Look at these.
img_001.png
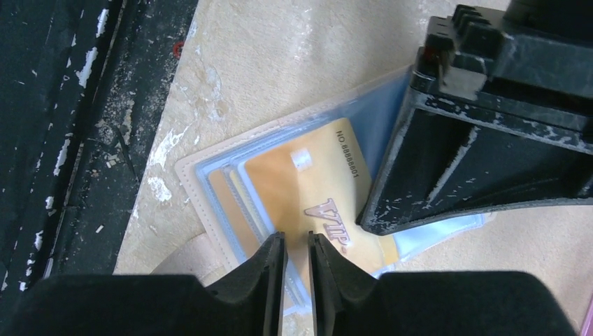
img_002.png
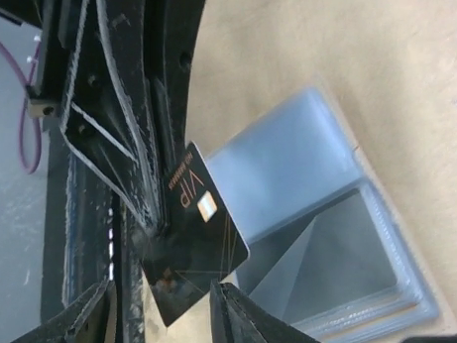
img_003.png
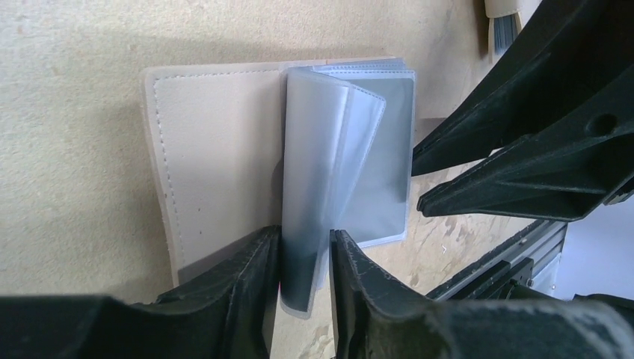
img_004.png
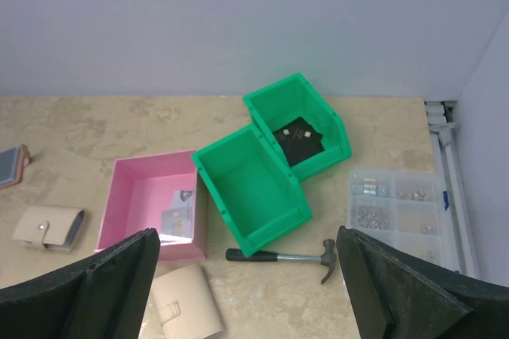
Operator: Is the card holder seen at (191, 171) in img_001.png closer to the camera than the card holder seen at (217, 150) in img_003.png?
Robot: nope
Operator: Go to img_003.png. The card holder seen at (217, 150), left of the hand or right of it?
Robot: left
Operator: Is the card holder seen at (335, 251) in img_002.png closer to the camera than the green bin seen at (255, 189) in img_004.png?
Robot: yep
